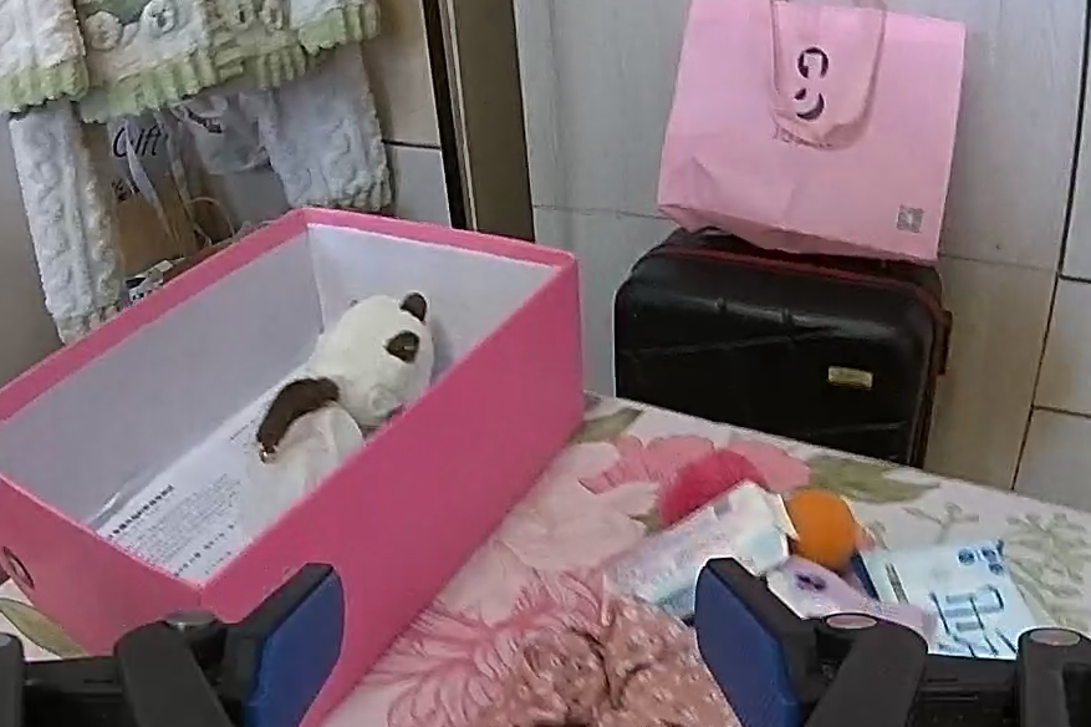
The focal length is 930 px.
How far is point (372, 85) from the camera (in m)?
1.399
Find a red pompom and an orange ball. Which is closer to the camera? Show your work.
Red pompom: at (712, 477), depth ≈ 44.0 cm
Orange ball: at (822, 515), depth ≈ 39.9 cm
Depths: 39.9 < 44.0
Closer: orange ball
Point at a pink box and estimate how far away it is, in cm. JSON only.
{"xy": [179, 364], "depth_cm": 52.2}
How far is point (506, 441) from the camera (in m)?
0.468
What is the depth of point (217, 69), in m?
1.101
